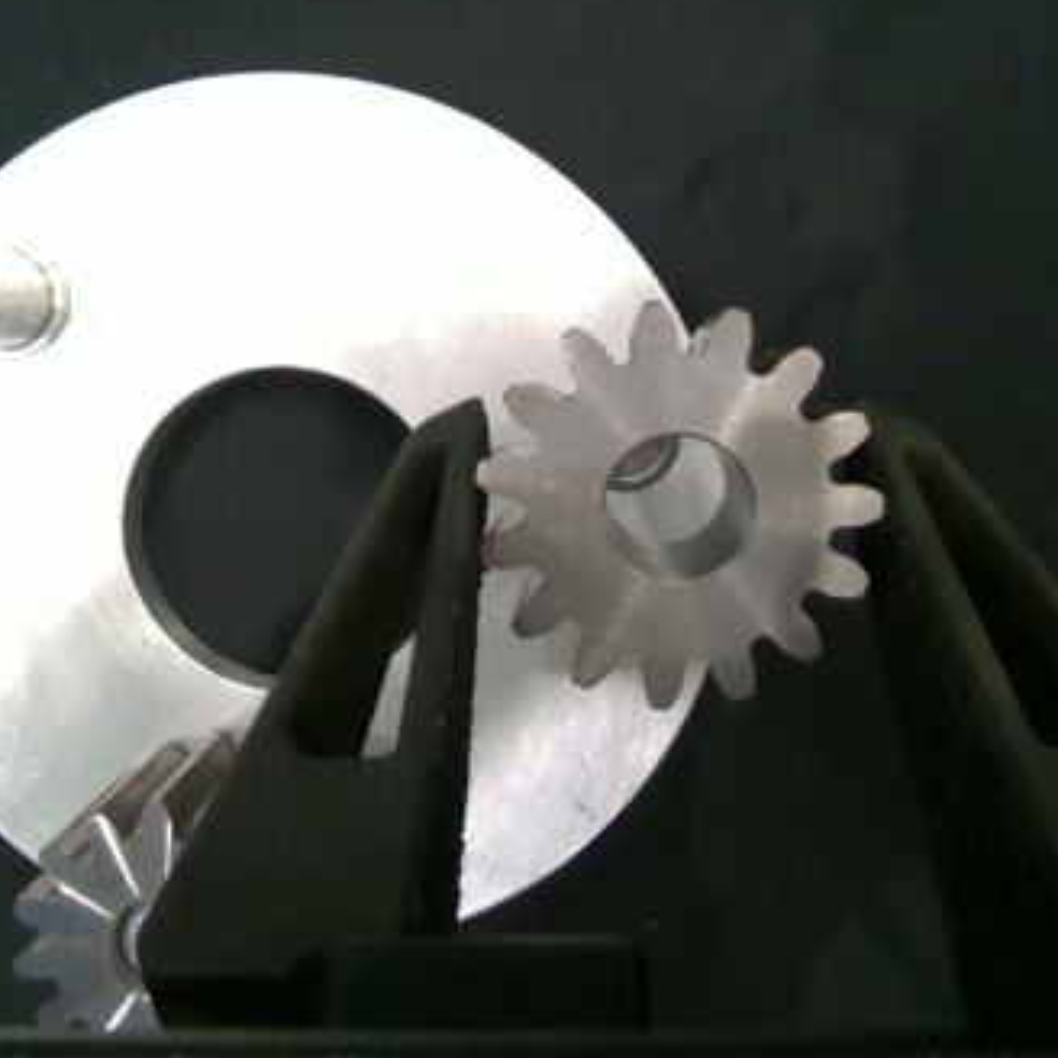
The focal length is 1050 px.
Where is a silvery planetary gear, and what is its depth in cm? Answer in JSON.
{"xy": [672, 595], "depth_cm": 10.5}
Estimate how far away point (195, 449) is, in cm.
16.8
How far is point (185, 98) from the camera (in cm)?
15.6
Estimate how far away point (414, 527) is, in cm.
9.8
